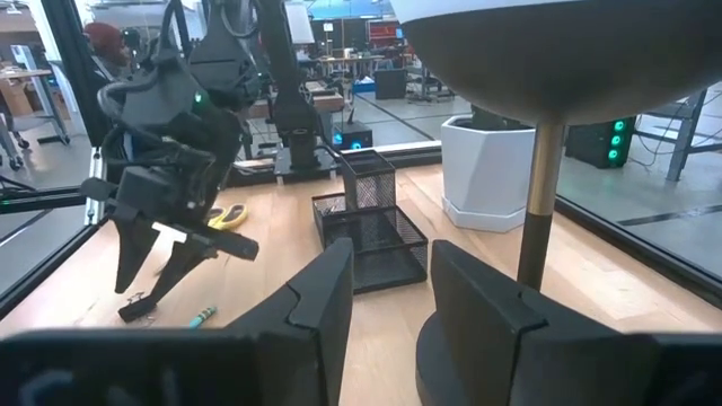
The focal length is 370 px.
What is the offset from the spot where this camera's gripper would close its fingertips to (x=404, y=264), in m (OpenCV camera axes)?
(0.042, 0.057, 0.326)

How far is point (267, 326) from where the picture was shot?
0.06 meters

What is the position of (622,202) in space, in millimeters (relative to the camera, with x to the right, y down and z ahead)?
(1828, 8, 2516)

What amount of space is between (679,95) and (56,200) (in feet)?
2.98

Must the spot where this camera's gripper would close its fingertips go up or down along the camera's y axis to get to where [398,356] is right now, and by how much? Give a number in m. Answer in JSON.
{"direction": "down", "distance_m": 0.118}

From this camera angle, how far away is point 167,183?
0.33 metres

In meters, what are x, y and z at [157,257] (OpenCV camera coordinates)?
(-0.280, 0.078, 0.499)

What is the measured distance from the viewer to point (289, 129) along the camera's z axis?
0.71 meters

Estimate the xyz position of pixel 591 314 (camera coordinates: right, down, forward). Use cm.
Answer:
(22.9, 11.2, 35.7)

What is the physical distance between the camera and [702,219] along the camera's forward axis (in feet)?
7.30

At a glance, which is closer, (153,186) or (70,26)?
(153,186)

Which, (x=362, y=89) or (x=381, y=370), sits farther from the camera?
(x=362, y=89)

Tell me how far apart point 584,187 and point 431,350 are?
299.8 cm

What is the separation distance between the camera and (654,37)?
0.13m

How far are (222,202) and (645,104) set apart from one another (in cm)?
64.8

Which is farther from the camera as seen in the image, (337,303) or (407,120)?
(407,120)

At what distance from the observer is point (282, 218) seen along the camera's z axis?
606mm

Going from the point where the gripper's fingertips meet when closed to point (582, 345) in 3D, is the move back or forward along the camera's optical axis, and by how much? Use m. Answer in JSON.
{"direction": "back", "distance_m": 0.064}

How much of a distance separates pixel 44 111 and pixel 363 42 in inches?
145.75

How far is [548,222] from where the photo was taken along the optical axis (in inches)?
9.16

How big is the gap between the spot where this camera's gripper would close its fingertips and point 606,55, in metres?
0.12

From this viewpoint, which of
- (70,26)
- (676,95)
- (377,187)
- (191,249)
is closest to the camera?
(676,95)

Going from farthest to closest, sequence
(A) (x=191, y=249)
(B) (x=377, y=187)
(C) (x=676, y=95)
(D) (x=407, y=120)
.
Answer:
(D) (x=407, y=120), (B) (x=377, y=187), (A) (x=191, y=249), (C) (x=676, y=95)

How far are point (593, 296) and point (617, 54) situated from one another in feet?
1.07

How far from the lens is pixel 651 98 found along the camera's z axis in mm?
158

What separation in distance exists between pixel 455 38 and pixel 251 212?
53.1 centimetres

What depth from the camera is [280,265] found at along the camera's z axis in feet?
1.53
